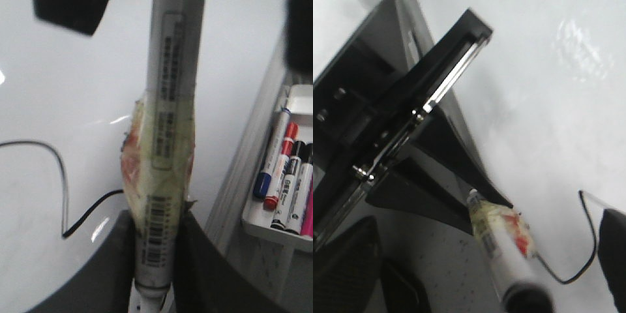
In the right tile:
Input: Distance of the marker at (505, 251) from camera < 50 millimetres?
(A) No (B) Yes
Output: (A)
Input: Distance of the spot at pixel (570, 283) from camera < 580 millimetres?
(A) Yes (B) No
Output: (A)
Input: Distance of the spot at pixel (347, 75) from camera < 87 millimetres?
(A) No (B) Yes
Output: (A)
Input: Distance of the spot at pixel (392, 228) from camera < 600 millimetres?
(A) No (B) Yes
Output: (A)
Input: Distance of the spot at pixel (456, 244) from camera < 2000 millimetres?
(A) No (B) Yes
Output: (B)
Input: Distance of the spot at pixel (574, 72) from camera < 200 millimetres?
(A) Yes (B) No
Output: (B)
